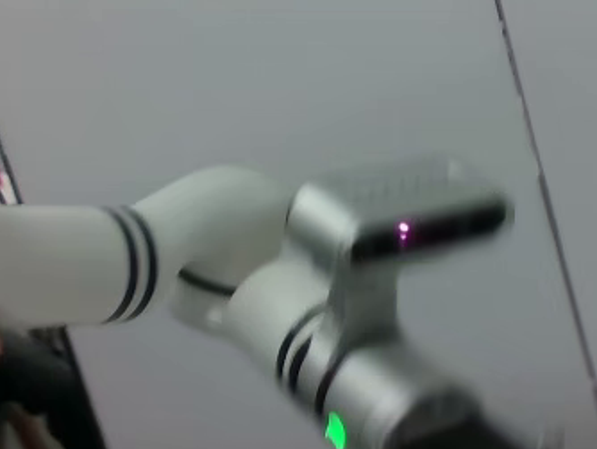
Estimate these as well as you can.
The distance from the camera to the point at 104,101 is 806 millimetres.
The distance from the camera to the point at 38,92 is 807 millimetres.
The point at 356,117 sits 801 millimetres from the camera.
